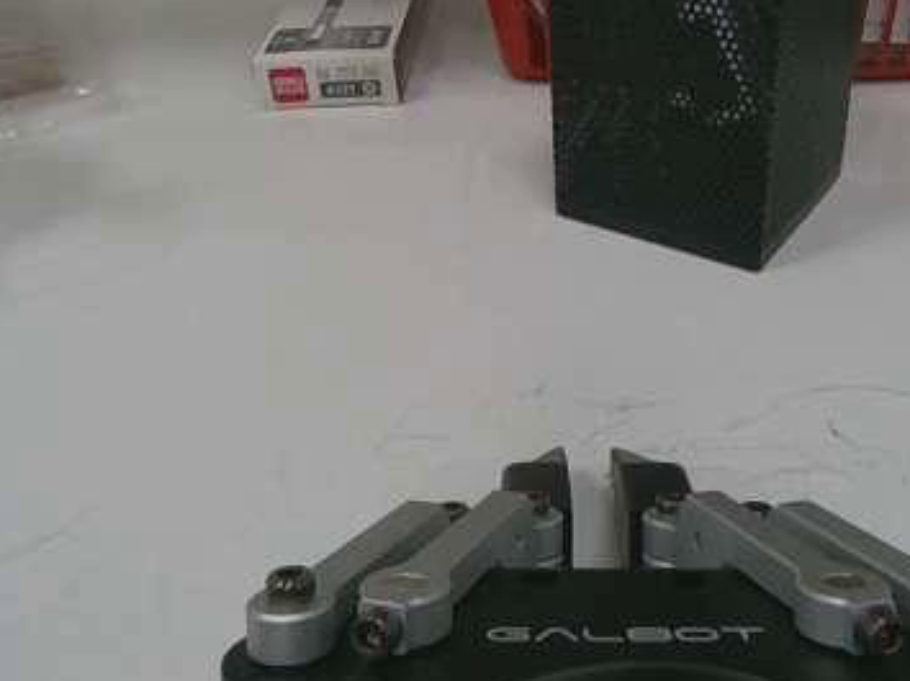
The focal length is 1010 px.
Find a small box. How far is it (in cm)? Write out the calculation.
Pixel: (338, 50)
Edge pixels: (273, 29), (415, 29)
Apparent span = 415 − 273 = 142 px
Physical span ≈ 6.0 cm
Distance from the camera = focal length × physical span / apparent span = 1010 × 6.0 / 142 = 42.7 cm
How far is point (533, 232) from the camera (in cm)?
32.0
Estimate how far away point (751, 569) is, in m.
0.142
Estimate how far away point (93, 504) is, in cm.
23.0
